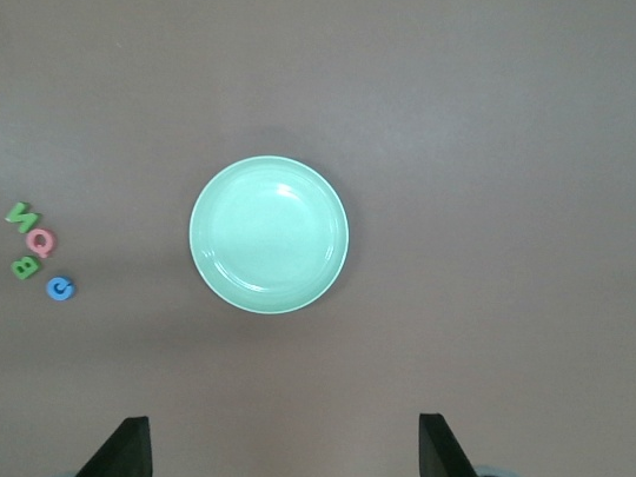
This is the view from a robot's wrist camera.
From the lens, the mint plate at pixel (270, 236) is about 591 mm away.
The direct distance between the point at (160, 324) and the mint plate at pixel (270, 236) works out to 193 mm.
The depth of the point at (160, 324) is 608 mm.
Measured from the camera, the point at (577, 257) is 597 mm away.
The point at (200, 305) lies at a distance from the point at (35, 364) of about 248 mm.
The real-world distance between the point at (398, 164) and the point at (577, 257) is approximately 267 mm.
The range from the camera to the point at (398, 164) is 584 mm.
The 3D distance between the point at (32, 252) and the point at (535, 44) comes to 695 mm.
